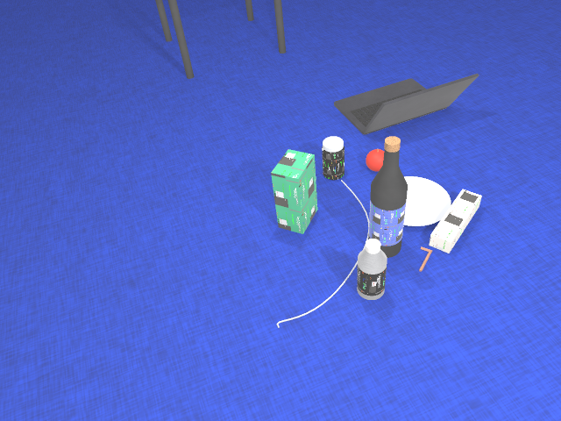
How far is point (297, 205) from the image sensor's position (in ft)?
3.770

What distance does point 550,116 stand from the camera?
4.827 feet

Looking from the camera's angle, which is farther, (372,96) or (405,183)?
(372,96)

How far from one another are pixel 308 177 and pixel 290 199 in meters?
0.068

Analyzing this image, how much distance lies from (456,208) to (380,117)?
14.43 inches

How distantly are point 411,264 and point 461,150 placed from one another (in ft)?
1.510

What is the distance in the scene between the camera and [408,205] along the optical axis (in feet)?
4.080

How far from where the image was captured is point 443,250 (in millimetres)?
1126

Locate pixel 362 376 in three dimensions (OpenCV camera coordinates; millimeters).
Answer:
(155, 313, 926)

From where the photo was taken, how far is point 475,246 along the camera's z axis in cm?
113.2

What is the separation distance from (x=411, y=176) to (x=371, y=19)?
1074 mm

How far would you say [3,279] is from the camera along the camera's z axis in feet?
3.920

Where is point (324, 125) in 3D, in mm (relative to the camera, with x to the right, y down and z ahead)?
(139, -266, 1546)

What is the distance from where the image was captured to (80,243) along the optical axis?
4.139 feet

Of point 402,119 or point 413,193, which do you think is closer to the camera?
point 413,193

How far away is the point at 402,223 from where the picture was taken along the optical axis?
1.077 metres

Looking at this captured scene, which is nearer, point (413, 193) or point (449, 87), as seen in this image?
point (413, 193)
